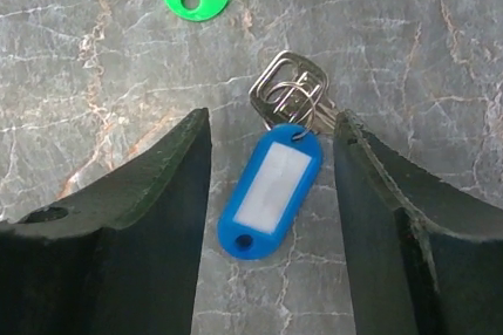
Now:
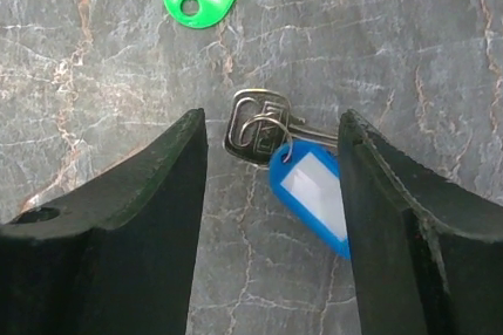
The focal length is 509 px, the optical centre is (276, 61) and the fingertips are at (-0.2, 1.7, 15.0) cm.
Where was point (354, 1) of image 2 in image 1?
out of view
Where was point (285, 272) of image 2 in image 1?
[333, 225]
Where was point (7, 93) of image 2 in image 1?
[36, 75]
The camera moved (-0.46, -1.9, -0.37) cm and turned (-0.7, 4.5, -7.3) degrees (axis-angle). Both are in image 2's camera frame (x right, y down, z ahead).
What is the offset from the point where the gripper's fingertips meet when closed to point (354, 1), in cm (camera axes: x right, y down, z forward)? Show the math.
Match in image 1: out of view, so can't triangulate
Depth by eye ~ 16.9 cm
Right of the camera = (x - centre x) * depth / focal length = (354 - 276) * 16.9 / 509 = 2.6 cm
Down from the camera = (y - centre y) * depth / focal length = (1 - 61) * 16.9 / 509 = -2.0 cm
Offset = (right, down, depth) - fingertips = (2.6, -2.0, 16.9) - (-0.2, 1.7, 15.0) = (2.8, -3.7, 1.9) cm
Between the fingers? no
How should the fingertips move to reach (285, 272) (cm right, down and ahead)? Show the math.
Match in image 1: (333, 225)
Lens distortion: small
Without the rotation = (333, 225) rotated by (0.7, -4.5, 7.3) degrees = (272, 221)
Disparity in y = 221 - 272 = -51 px
Pixels from centre = 221 - 61 = 160 px
Depth = (focal length * move down - pixels from centre * move ahead) / disparity = (509 * (-1.9) - 160 * (-0.37)) / (-51) = (-967.1 - (-59.2)) / (-51) = -907.9 / (-51) = 17.8 cm
Right of the camera = (x - centre x) * depth / focal length = (285 - 276) * 17.8 / 509 = 0.3 cm
Down from the camera = (y - centre y) * depth / focal length = (272 - 61) * 17.8 / 509 = 7.4 cm
Offset = (right, down, depth) - fingertips = (0.3, 7.4, 17.8) - (-0.2, 1.7, 15.0) = (0.5, 5.7, 2.8) cm
Between the fingers? no
